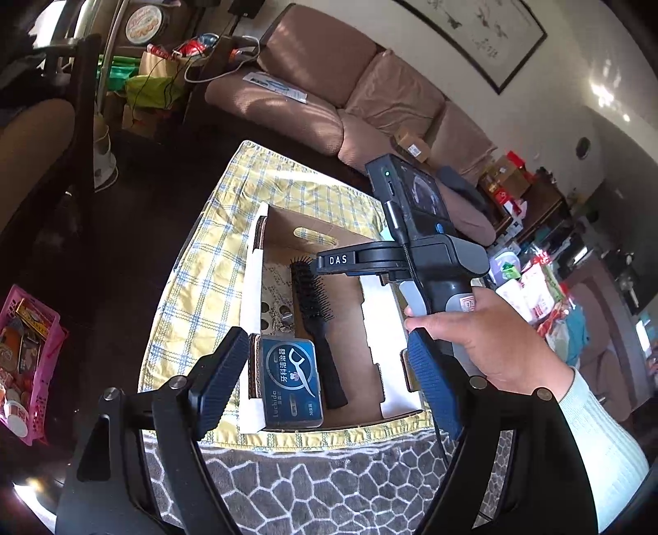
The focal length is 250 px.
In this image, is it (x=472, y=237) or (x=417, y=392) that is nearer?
(x=417, y=392)

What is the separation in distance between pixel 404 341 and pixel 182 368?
23.9 cm

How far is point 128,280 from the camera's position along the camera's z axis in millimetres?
559

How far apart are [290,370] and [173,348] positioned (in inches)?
4.54

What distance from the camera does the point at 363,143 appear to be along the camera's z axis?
1.02 m

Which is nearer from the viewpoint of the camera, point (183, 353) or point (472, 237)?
point (183, 353)

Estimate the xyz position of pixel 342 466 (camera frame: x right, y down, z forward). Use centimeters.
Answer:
(1.6, 21.5, 20.8)

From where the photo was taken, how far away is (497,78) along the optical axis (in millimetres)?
1276

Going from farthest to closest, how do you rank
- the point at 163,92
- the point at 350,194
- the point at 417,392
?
the point at 163,92 > the point at 350,194 > the point at 417,392

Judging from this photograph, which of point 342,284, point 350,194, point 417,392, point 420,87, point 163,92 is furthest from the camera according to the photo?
point 420,87

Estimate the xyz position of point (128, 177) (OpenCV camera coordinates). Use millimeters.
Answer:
(-784, -346, 730)

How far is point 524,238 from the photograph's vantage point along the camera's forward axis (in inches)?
82.58

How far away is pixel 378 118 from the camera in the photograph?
127.8 centimetres

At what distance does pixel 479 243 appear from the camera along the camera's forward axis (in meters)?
1.46

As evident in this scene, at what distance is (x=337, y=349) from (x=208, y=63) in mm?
1083

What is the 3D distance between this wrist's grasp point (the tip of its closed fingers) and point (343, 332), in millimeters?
196

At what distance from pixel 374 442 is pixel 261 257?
24.5cm

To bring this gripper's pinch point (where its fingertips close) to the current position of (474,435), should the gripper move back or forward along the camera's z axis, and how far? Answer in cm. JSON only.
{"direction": "back", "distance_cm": 8.1}

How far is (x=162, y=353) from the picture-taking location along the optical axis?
190 millimetres

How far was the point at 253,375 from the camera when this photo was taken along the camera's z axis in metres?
0.18

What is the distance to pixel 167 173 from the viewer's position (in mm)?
853

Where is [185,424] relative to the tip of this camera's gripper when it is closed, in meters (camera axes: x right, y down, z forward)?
(-0.041, 0.011, -0.076)

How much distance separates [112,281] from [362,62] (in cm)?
162.8

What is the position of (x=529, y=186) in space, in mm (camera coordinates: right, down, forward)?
(2093, -817, 1911)

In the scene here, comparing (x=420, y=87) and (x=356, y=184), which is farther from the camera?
(x=420, y=87)

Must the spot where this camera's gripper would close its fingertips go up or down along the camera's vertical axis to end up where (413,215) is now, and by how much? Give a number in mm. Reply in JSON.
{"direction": "up", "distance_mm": 70}

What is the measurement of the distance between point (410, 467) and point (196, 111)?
1245 millimetres
